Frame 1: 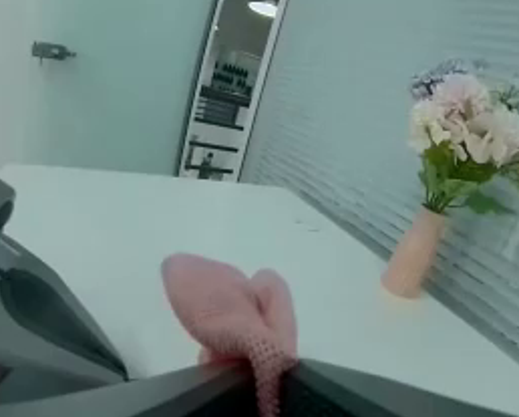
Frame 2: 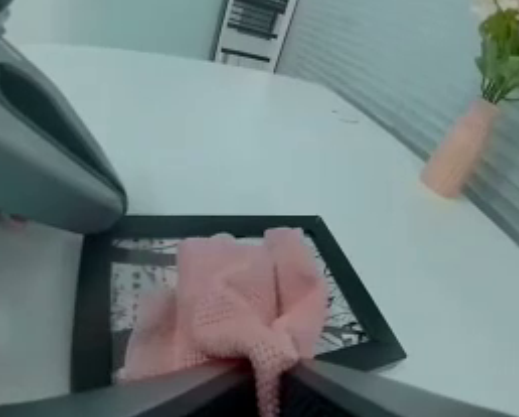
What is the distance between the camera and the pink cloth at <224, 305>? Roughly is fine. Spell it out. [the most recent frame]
one hundred fifteen millimetres
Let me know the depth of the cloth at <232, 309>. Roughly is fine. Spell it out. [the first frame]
one hundred sixteen millimetres
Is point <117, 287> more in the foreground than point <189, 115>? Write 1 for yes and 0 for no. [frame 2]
1
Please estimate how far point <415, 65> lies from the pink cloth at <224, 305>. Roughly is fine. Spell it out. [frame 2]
five hundred fifty millimetres
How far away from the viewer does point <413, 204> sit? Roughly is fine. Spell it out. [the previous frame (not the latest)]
four hundred eighty-four millimetres
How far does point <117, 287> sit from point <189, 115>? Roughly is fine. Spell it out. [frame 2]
two hundred thirty-five millimetres
